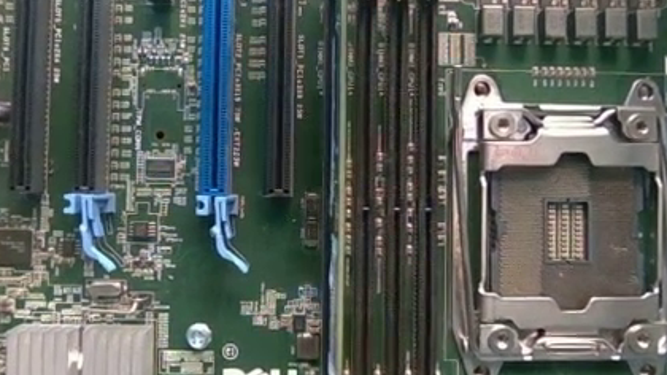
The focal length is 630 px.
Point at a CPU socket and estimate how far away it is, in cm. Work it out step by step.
Pixel: (564, 191)
Edges: (566, 105), (566, 359)
Size in pixels = 359 − 105 = 254 px
Real size ≈ 8.4 cm
Depth = focal length × real size ÷ size in pixels = 630 × 8.4 ÷ 254 = 20.8 cm
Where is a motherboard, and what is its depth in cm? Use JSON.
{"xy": [270, 110], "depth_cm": 20.7}
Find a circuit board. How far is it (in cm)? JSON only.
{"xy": [239, 345], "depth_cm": 20.8}
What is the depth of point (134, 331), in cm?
20.3
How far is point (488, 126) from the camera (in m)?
0.207
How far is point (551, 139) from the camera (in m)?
0.205
